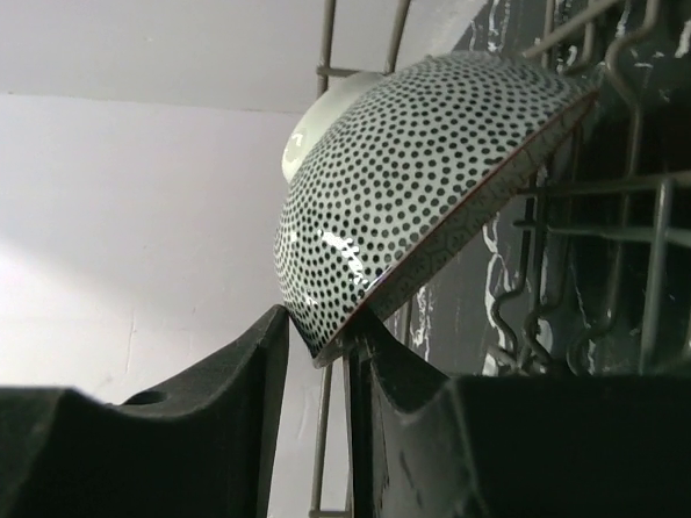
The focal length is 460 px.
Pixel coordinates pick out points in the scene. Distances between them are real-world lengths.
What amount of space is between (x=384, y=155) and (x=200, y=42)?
14.36 inches

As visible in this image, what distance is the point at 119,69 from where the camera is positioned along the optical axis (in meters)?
0.477

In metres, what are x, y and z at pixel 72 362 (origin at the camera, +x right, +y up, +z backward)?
(-0.373, -0.142, -0.615)

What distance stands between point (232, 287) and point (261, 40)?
33.6 centimetres

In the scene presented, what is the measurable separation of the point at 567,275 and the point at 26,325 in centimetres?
68.2

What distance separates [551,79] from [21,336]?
71.2 cm

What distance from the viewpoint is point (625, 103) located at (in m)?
0.135

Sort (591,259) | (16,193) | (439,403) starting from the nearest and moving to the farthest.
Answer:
(439,403) < (591,259) < (16,193)

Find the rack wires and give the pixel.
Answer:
(654, 267)

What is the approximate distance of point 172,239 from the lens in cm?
60.8

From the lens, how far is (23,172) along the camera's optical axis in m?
0.586

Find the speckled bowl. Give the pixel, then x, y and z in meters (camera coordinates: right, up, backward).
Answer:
(422, 174), at (0.017, 0.018, -0.100)

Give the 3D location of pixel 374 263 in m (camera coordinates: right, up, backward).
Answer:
(0.007, -0.001, -0.104)

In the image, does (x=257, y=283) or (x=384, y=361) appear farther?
(x=257, y=283)

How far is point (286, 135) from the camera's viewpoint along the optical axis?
23.84 inches

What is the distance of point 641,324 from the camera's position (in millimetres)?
124

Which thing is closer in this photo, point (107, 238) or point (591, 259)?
point (591, 259)

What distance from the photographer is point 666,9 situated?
0.398 ft

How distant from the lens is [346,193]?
0.358 feet
